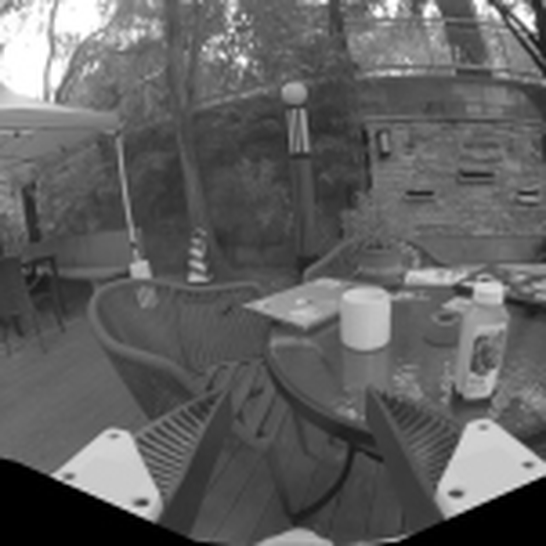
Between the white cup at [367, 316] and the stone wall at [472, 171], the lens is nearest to the white cup.
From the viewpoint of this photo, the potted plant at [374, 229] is 0.86 m away.
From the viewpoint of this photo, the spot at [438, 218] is 3.21 m away.
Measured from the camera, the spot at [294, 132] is 2.63 m away.
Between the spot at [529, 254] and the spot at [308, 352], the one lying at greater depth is the spot at [529, 254].
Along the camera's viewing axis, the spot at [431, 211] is 3.21 m out.
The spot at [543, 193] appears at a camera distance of 2.73 m.
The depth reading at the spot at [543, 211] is 2.79 m.
